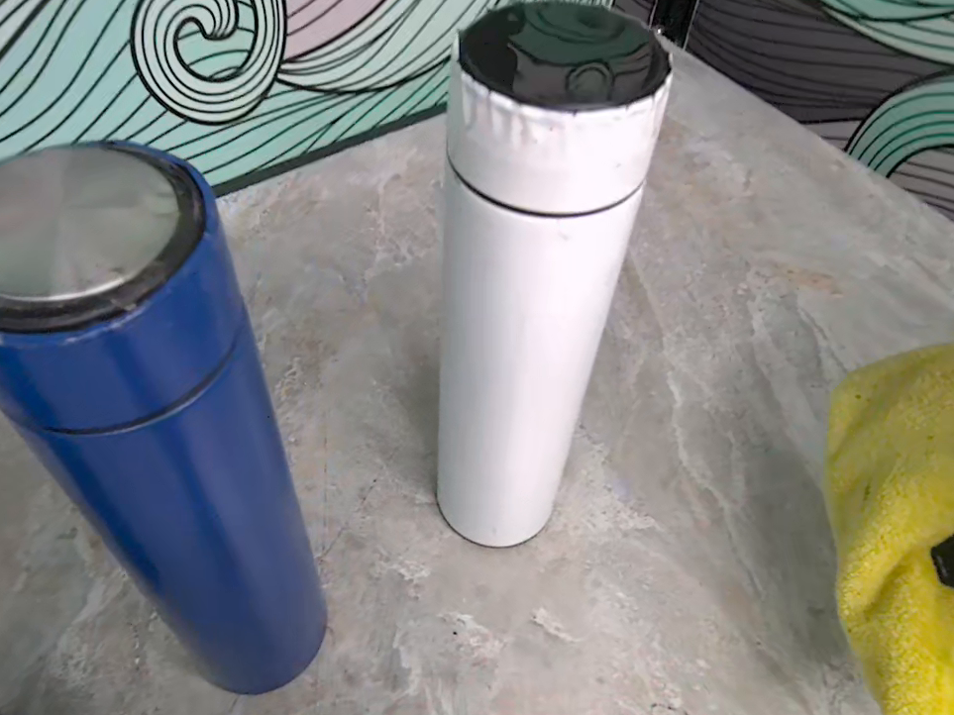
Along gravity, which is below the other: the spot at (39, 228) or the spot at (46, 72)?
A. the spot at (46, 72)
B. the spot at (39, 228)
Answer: A.
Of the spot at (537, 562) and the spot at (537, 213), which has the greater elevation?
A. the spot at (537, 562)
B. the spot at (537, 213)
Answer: B.
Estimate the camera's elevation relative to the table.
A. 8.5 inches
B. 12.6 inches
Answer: B.
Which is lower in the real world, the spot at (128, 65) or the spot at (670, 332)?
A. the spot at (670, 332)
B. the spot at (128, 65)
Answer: A.
